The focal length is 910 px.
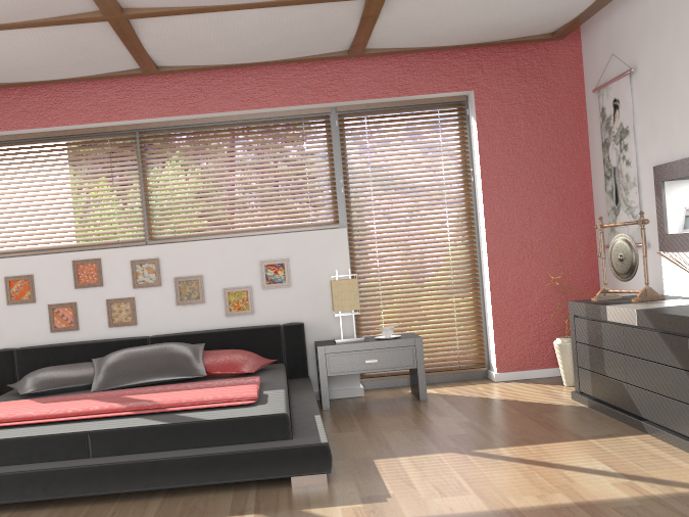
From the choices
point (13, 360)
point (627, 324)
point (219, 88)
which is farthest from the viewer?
point (219, 88)

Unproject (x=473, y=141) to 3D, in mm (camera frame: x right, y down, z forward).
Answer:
(940, -855, 6752)

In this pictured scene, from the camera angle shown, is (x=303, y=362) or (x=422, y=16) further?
(x=303, y=362)

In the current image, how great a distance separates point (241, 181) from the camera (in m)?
6.66

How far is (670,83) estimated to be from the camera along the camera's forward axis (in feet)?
17.4

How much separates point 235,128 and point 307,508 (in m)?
3.73

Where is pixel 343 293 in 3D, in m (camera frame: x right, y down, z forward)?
(-0.01, 0.24, 6.12)

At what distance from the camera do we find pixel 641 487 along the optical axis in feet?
11.7

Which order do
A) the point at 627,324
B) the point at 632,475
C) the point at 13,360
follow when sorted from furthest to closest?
1. the point at 13,360
2. the point at 627,324
3. the point at 632,475

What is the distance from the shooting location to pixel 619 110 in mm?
6017

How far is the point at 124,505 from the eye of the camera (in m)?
3.87

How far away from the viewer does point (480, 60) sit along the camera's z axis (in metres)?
6.61

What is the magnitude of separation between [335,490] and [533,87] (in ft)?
12.5

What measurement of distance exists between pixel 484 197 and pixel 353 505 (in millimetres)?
3460

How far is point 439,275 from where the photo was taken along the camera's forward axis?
6748 mm

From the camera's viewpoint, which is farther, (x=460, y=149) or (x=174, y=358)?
(x=460, y=149)

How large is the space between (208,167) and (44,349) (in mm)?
1758

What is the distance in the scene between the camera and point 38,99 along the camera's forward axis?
6.37 m

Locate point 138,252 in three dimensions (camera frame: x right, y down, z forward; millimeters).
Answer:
(-1454, -40, 6319)

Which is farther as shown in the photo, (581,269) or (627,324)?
(581,269)

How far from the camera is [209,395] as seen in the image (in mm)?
4499

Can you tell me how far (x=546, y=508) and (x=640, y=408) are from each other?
1.45 metres

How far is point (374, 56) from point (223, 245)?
68.0 inches
